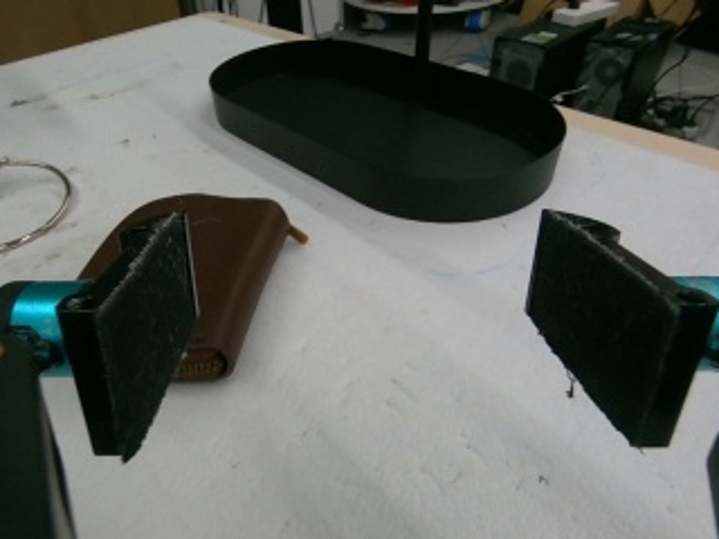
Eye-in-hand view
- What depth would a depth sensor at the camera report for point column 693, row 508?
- 17 cm, roughly.
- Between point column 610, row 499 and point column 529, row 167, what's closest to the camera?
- Point column 610, row 499 is closer to the camera.
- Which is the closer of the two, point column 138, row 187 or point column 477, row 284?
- It's point column 477, row 284.
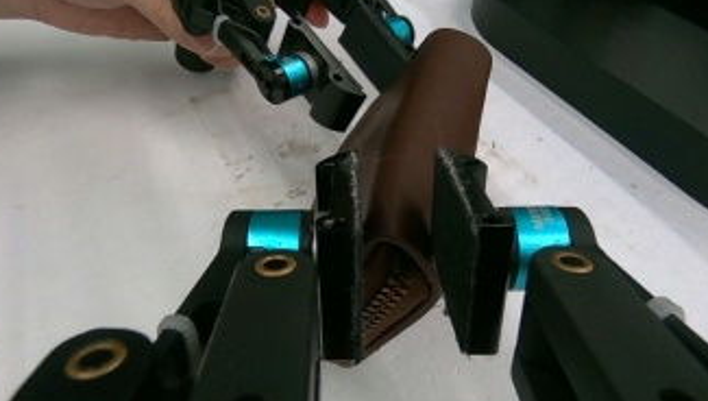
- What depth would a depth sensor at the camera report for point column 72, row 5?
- 23 cm, roughly.
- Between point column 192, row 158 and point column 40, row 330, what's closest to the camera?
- Point column 40, row 330 is closer to the camera.
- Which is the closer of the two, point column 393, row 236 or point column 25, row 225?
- It's point column 393, row 236.
